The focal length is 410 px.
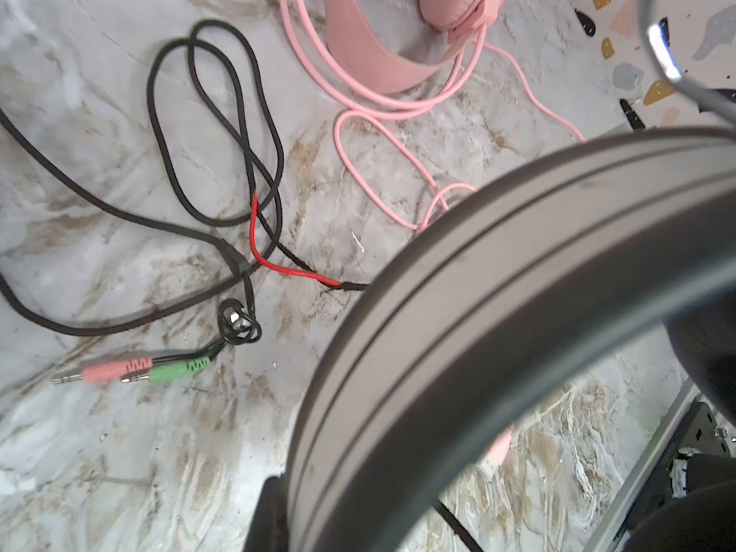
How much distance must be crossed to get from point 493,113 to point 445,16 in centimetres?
10.6

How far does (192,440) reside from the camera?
22.8cm

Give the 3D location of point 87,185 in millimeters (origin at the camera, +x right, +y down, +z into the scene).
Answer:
(-166, -50, 220)

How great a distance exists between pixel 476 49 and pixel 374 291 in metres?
0.364

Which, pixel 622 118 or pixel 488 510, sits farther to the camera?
pixel 622 118

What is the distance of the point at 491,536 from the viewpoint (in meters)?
0.337

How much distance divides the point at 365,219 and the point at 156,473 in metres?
0.216

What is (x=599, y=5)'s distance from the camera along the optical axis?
63.5cm

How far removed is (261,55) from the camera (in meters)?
0.306

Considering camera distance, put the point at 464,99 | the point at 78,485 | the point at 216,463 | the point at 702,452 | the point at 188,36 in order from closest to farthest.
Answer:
the point at 78,485 → the point at 216,463 → the point at 188,36 → the point at 464,99 → the point at 702,452

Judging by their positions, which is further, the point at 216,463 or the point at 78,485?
the point at 216,463

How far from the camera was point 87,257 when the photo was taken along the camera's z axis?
213 millimetres

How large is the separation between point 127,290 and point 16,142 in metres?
0.098

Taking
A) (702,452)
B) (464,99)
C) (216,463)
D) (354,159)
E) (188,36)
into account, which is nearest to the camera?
(216,463)

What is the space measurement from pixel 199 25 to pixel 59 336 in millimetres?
218

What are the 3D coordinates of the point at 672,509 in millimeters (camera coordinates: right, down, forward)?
(91, 66, 142)

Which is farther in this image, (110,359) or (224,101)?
(224,101)

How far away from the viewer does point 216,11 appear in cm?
29.1

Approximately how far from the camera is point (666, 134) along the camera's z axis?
2.83 inches

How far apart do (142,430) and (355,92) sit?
0.938 feet

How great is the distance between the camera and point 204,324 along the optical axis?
24.4cm

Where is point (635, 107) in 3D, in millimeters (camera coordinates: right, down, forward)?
(376, -228, 654)

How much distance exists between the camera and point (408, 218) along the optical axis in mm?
356
